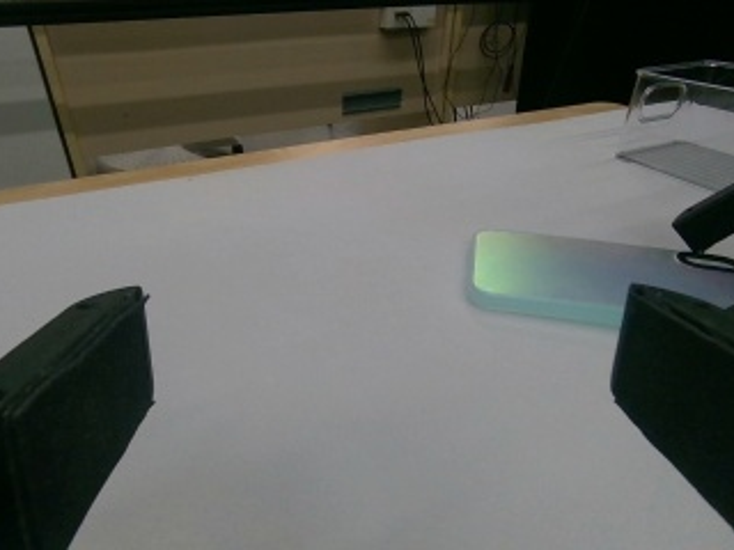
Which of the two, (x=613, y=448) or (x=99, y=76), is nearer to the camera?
(x=613, y=448)

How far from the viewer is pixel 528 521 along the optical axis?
0.163 metres

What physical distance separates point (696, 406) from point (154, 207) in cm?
34.9

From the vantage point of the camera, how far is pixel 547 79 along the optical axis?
1479 mm

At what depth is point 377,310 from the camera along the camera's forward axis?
0.257m

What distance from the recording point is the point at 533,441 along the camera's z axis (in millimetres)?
191

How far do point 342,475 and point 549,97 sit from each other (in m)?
1.542

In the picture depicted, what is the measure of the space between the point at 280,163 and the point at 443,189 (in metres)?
0.144

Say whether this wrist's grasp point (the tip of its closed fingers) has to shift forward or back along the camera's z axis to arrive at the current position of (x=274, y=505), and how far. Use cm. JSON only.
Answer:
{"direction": "forward", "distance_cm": 4.9}

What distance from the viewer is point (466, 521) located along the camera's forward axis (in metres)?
0.162

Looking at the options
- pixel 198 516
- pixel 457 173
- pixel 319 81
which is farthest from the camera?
pixel 319 81

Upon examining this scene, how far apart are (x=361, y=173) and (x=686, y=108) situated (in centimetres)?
25.7

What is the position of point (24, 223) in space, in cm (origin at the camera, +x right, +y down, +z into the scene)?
(-23.8, -3.6, 32.5)

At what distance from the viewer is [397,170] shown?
1.393 feet

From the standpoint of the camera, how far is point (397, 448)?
0.185m

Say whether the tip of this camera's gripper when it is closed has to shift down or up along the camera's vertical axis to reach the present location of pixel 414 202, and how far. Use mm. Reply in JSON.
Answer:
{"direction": "up", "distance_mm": 61}

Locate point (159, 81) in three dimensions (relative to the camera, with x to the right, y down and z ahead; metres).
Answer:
(-0.557, -0.520, 1.290)

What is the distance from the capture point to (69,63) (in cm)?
116.9

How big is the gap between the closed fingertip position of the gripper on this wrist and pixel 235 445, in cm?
10.1

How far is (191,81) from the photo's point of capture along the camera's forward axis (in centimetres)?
132.9

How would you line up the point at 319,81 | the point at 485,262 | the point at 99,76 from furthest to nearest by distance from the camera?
the point at 319,81 → the point at 99,76 → the point at 485,262

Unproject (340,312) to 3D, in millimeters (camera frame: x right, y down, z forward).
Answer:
(-14, 19, 254)

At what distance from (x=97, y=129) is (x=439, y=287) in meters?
1.320

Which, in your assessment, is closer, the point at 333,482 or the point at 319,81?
the point at 333,482

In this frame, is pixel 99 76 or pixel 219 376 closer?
pixel 219 376

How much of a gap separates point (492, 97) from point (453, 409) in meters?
1.795

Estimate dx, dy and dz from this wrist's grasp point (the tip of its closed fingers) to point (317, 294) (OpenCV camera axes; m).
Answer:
(-0.027, 0.003, 0.153)
